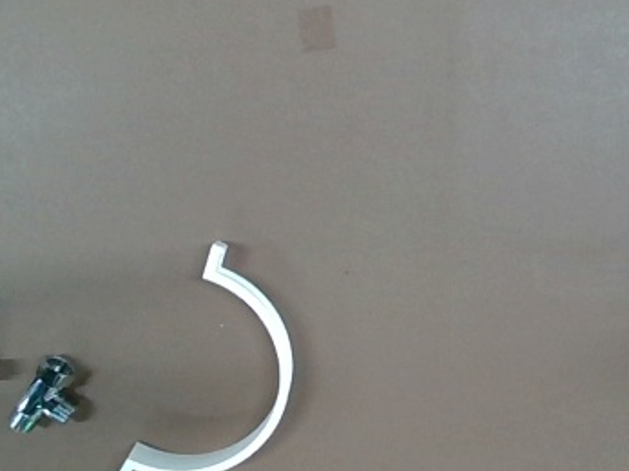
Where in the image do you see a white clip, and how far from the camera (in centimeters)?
x=283, y=374, 52 cm
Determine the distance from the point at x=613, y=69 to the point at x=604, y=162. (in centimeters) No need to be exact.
~7 cm
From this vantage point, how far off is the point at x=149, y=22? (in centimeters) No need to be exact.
About 51 cm from the camera.
